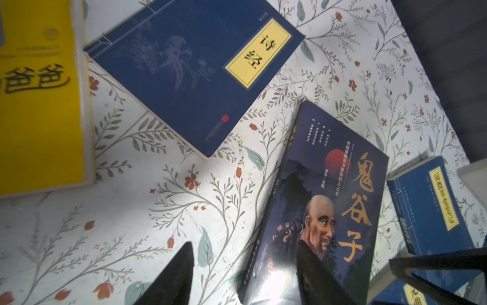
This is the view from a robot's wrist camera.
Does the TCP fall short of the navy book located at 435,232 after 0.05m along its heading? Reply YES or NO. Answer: YES.
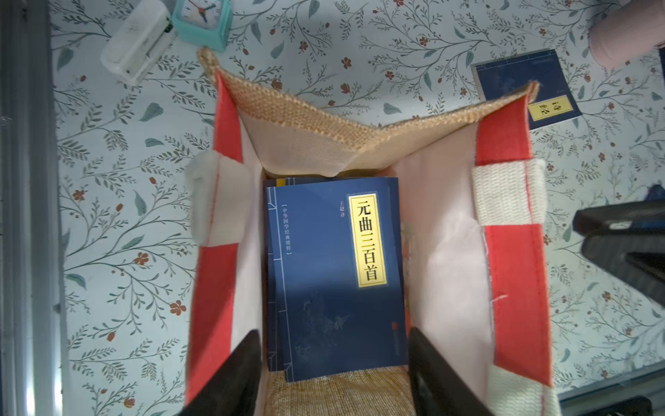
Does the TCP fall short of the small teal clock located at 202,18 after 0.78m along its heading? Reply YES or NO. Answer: NO.
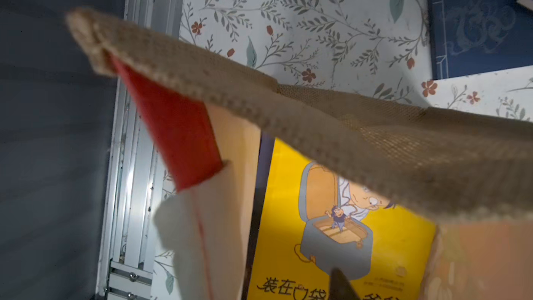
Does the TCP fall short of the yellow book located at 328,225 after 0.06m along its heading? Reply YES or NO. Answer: YES.
